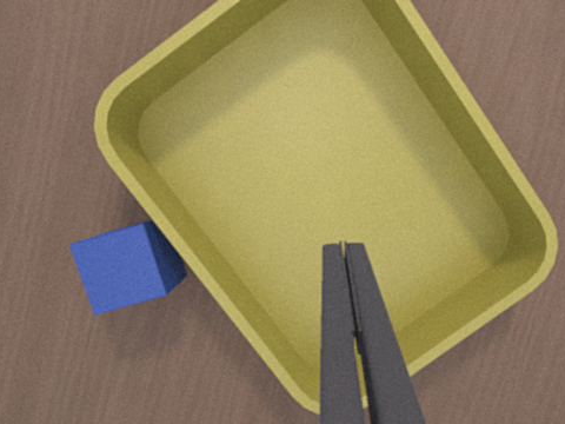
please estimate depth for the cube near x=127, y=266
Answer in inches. 11.1 inches
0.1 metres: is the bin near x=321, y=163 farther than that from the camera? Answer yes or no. Yes
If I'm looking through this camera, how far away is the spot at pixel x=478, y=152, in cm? 28.2 centimetres
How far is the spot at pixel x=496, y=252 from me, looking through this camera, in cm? 31.6 centimetres
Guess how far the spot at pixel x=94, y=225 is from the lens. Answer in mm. 334 millimetres
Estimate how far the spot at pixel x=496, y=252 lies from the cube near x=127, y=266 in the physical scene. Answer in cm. 28.9 centimetres
